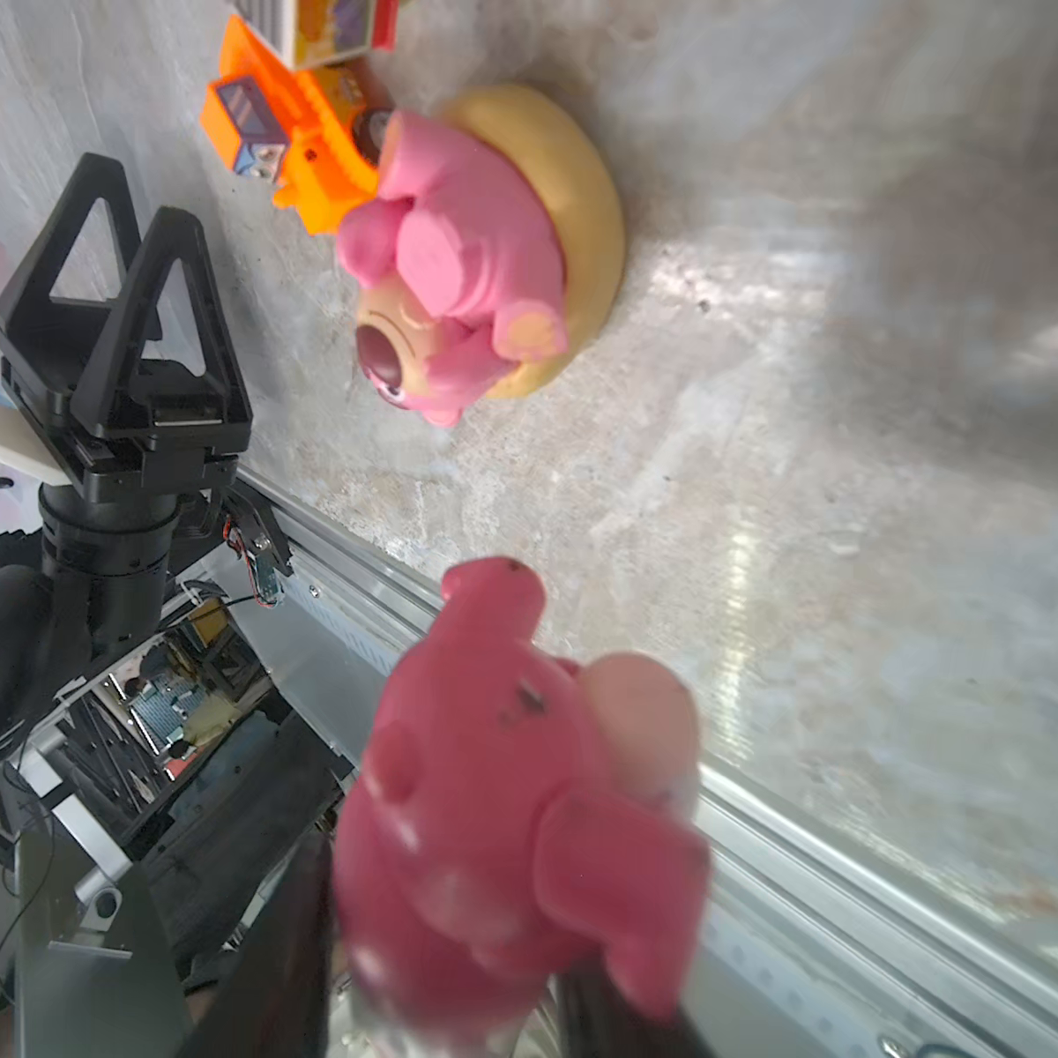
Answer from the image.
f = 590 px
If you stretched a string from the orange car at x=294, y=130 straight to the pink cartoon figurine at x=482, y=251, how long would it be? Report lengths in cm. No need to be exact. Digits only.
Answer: 6
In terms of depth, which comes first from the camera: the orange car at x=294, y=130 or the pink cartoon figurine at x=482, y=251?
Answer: pink cartoon figurine
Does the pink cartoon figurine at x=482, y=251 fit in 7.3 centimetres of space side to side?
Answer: yes
